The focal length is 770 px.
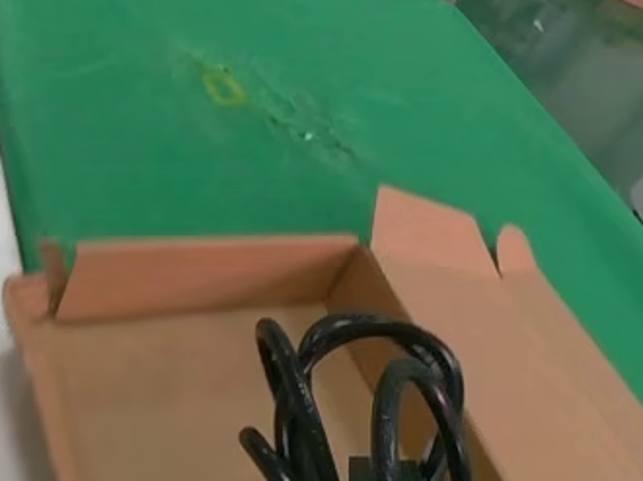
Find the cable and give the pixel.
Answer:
[388,443]

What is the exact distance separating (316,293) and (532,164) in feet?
1.220

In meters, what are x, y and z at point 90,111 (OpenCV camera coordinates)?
(-0.155, -0.087, 0.511)

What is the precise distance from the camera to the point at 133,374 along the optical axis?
38.6 centimetres

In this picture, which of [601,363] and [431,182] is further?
[431,182]

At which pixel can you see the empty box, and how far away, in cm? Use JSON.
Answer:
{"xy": [174, 361], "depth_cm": 40.2}

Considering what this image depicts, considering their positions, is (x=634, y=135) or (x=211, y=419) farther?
(x=634, y=135)

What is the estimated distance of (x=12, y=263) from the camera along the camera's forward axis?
1.343 ft

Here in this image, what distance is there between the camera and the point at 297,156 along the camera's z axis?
583 millimetres

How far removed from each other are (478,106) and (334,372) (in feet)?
1.442

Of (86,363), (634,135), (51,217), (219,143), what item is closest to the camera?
(86,363)

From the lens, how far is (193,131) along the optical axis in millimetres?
549

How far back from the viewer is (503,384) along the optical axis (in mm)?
466

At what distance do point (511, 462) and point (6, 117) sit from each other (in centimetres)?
35.8

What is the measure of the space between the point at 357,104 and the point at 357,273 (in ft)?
0.866

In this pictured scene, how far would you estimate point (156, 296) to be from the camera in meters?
0.404

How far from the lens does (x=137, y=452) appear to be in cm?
35.9

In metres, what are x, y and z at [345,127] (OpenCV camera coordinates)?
(0.021, -0.096, 0.646)

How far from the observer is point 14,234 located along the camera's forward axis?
424 millimetres
